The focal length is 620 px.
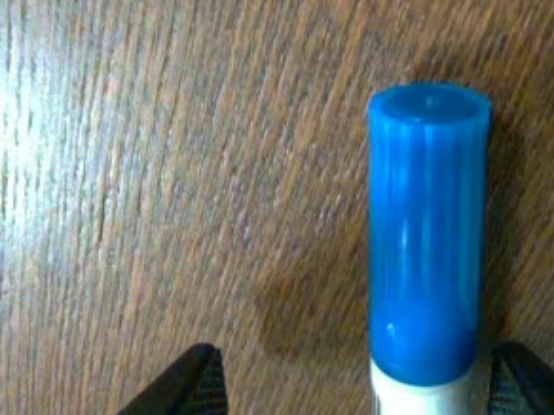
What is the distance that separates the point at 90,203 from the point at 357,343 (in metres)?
0.048

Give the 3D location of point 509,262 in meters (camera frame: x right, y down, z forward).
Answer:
(0.035, 0.008, 0.090)

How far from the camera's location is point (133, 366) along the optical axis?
11.8 centimetres

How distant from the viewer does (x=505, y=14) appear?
0.071m

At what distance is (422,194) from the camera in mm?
69

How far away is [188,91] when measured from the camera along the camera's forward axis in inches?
3.40

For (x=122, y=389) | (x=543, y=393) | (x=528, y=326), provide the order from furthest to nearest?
(x=122, y=389), (x=528, y=326), (x=543, y=393)

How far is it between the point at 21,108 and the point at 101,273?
30 mm

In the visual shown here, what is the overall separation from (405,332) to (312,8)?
43 millimetres

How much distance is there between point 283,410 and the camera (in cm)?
11.6

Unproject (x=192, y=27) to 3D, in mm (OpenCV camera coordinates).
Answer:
(-11, -24, 81)

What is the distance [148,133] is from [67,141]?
0.042ft

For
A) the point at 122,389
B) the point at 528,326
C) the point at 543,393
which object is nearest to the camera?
the point at 543,393

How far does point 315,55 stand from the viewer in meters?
0.080

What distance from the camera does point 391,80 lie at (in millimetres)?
79

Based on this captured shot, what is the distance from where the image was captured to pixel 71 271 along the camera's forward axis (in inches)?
4.26

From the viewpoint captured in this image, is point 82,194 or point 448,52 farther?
point 82,194

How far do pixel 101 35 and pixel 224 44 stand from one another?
0.67 inches

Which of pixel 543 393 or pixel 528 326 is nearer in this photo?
pixel 543 393

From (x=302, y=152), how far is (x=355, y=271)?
0.86 inches

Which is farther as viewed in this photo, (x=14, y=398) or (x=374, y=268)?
(x=14, y=398)

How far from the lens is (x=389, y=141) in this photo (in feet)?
0.225

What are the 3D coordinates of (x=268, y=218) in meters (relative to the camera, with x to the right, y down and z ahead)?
(-0.001, 0.002, 0.095)
